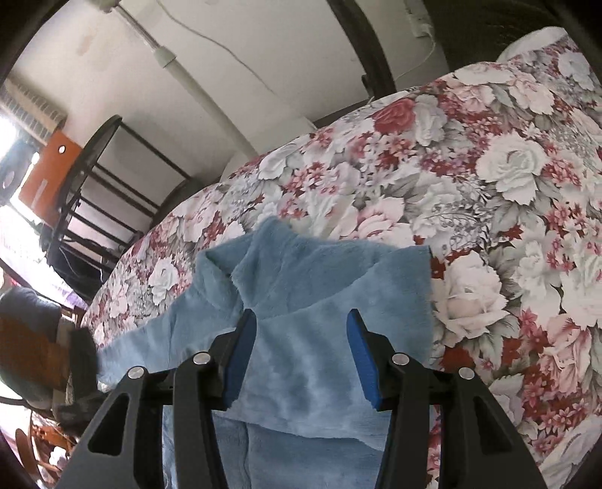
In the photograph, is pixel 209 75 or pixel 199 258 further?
pixel 209 75

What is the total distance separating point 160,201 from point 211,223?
0.676 m

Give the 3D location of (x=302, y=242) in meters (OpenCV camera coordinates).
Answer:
(0.001, -0.014, 0.240)

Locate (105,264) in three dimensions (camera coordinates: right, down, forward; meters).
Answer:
(-1.073, 0.048, 0.928)

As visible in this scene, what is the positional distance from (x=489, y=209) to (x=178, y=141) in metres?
0.864

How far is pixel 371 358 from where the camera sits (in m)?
0.079

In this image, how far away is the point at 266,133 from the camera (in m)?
0.650

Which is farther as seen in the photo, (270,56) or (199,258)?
(270,56)

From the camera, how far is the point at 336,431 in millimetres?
138

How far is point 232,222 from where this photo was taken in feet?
1.080

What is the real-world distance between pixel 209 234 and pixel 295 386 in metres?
0.271

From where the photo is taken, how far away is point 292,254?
239mm

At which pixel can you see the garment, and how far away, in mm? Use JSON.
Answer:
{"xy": [319, 271], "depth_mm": 220}

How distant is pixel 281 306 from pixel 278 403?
3.82 inches

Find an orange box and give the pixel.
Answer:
(48, 169)

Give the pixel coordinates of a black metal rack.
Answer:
(78, 170)

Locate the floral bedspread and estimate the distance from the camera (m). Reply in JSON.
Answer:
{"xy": [489, 169], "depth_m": 0.163}

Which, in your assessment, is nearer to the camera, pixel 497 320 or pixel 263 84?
pixel 497 320

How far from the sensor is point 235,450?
18.7 centimetres

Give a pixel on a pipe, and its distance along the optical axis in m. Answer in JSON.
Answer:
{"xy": [195, 86], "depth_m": 0.371}

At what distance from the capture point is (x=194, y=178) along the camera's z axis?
0.751 metres

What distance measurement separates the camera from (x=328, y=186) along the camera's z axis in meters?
0.250
